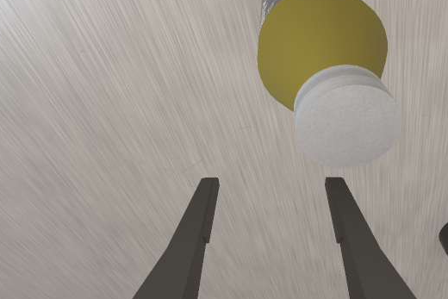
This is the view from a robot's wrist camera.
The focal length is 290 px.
the bottle sideways correction (centimeters)	right 1.5
the bottle camera depth (centimeters)	10.0
the surface at (86, 58) distance (gripper tips) (centimeters)	23.1
